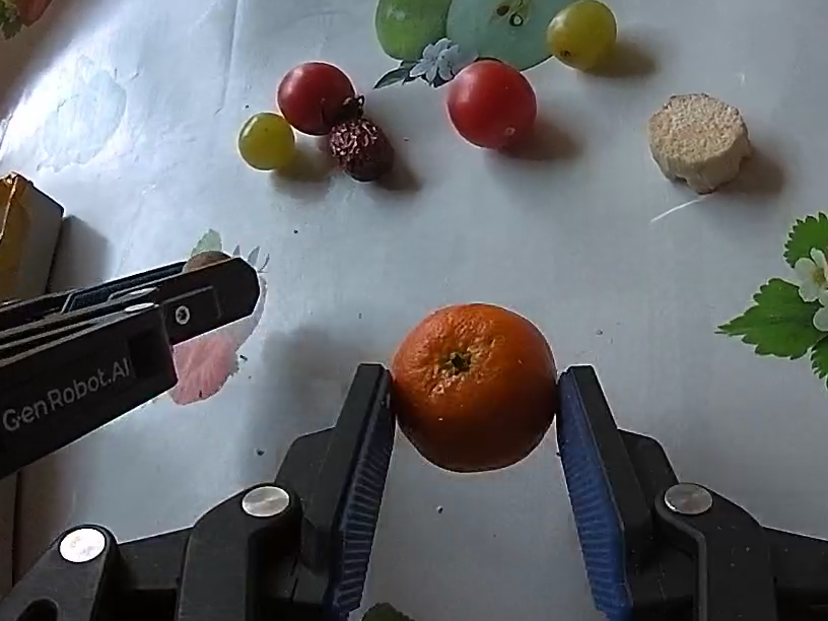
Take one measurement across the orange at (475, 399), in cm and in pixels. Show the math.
Actual size ~ 3.3 cm
Edge pixels: (465, 305), (484, 470)
Apparent size = sqrt((484 - 465)**2 + (470 - 305)**2) = 166 px
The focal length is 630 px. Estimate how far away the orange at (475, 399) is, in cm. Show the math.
Depth = focal length * actual size / apparent size = 630 * 3.3 / 166 = 12.5 cm
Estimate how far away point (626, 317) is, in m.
0.173
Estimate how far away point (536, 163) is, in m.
0.211
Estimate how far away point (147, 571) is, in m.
0.066
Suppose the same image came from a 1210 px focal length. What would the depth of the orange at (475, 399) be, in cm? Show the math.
Depth = focal length * actual size / apparent size = 1210 * 3.3 / 166 = 24.1 cm
